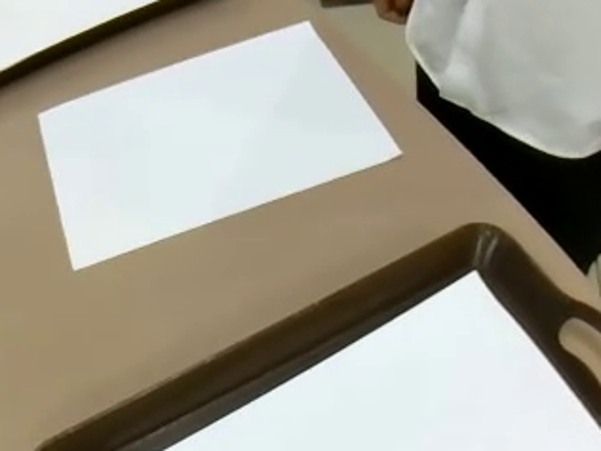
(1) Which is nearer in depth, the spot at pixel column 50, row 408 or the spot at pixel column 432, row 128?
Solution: the spot at pixel column 50, row 408
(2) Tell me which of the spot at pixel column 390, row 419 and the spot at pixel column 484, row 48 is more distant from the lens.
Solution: the spot at pixel column 484, row 48
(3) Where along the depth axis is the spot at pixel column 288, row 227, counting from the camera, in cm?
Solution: 55.4 centimetres
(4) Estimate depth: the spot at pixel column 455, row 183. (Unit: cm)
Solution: 57.4 centimetres
